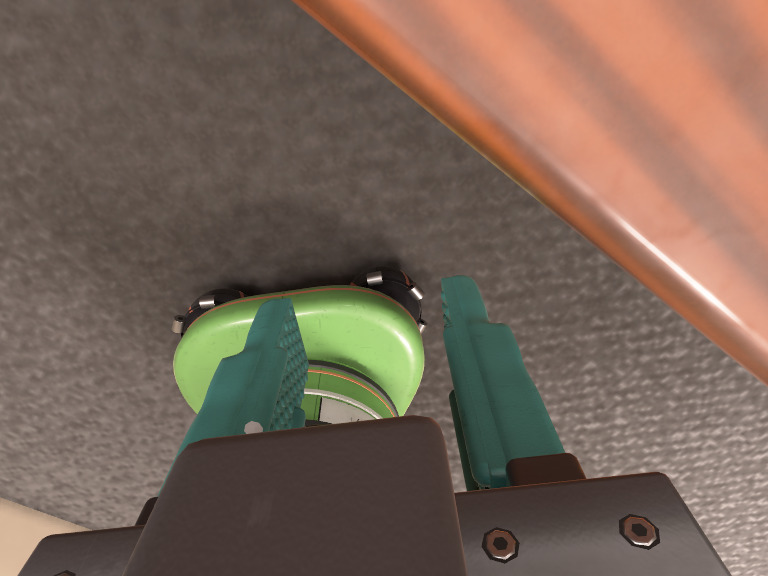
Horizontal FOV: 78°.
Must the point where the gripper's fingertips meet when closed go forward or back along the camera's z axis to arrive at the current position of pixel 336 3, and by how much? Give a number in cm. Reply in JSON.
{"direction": "forward", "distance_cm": 10.1}

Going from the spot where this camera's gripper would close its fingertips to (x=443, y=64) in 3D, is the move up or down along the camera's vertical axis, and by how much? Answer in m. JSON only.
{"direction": "up", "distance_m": 0.139}

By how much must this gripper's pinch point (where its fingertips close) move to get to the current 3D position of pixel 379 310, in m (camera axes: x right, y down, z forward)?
(-0.005, 0.033, 0.792)

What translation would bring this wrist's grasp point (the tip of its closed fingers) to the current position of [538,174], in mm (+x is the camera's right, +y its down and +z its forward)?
(104, -85, 151)

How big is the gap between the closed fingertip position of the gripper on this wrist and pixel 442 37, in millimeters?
188

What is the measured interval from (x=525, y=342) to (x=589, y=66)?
1.103m

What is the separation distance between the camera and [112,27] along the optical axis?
3.006ft

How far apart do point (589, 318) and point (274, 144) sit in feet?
2.994

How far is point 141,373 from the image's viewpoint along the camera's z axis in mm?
1324

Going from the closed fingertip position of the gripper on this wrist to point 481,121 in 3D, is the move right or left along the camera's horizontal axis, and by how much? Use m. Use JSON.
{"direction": "right", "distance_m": 0.064}

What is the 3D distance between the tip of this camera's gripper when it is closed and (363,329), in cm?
80.6

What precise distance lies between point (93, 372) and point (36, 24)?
85.4 centimetres

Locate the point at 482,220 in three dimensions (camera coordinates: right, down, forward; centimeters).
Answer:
(23.4, -16.0, 112.9)

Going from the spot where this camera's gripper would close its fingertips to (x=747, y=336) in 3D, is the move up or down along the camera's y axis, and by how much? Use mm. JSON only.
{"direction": "down", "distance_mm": 26}

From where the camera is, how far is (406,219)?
112.3 cm

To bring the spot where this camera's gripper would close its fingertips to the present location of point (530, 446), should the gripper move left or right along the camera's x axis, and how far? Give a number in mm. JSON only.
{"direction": "right", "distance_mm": 31}

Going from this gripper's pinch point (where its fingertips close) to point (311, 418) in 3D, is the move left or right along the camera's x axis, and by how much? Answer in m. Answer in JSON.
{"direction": "left", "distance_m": 0.121}

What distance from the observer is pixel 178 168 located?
1.051m

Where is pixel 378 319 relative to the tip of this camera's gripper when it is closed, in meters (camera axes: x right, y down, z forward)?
(-0.007, 0.051, 0.794)

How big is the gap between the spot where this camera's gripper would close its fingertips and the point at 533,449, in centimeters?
8.0
